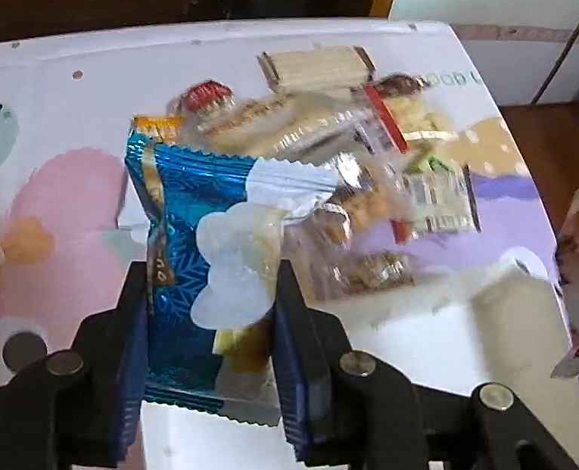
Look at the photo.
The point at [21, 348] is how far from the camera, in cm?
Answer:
33.7 centimetres
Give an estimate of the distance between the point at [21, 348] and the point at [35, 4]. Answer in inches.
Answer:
58.2 inches
